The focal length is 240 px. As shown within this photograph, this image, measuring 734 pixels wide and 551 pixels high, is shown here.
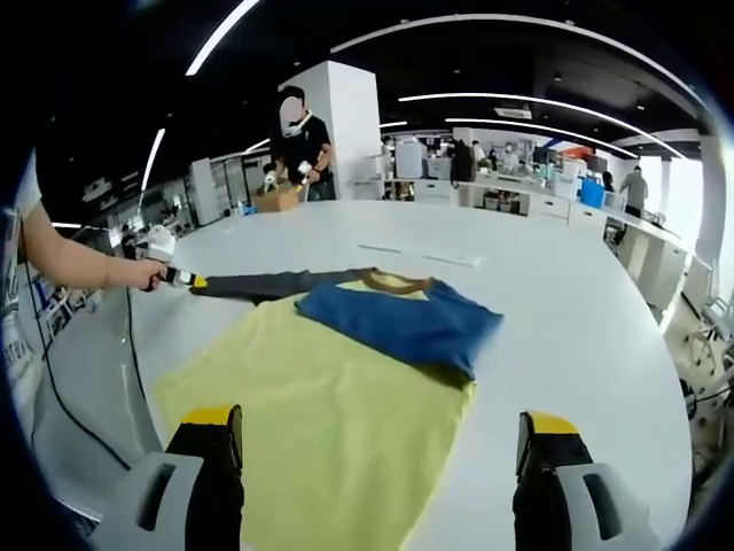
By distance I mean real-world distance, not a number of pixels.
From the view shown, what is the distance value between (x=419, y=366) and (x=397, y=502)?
152 millimetres

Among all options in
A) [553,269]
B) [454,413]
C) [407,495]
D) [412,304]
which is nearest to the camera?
[407,495]

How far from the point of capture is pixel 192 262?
715mm

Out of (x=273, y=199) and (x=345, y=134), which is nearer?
(x=273, y=199)

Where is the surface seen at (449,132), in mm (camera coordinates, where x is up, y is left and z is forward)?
(4190, -1831, 4932)

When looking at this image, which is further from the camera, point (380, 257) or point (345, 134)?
point (345, 134)

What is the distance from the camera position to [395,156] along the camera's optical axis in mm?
2252

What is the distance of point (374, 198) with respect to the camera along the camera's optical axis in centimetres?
293.0

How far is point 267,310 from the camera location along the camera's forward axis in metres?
0.370

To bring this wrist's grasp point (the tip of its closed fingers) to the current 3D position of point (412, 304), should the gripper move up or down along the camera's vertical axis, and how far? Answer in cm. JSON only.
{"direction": "up", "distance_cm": 4.5}

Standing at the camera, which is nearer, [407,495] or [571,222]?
[407,495]

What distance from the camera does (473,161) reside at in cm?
196.9

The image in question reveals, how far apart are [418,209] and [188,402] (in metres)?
0.967

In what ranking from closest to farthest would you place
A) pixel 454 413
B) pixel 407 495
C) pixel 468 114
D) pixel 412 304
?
pixel 407 495 < pixel 454 413 < pixel 412 304 < pixel 468 114

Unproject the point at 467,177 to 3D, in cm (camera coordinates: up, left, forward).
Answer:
(115.1, -86.6, 200.7)

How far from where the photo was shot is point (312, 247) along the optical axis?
645 millimetres

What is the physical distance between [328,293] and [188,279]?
0.359 metres

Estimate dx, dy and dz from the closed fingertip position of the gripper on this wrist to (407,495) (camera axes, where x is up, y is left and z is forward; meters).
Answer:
(-0.092, -0.012, 0.008)

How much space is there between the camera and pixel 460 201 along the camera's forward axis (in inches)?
91.71

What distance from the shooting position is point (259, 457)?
16.9 centimetres

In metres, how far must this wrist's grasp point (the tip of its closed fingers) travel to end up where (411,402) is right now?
0.106

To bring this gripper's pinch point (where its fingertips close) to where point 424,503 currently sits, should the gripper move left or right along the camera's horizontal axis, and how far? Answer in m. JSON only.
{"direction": "right", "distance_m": 0.024}

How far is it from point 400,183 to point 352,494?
9.242ft

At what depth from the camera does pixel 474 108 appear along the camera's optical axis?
13.768 feet

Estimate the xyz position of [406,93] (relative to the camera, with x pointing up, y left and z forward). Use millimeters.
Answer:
(4643, -676, 4046)

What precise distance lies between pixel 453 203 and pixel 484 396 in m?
2.372

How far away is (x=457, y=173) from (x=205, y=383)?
2416 millimetres
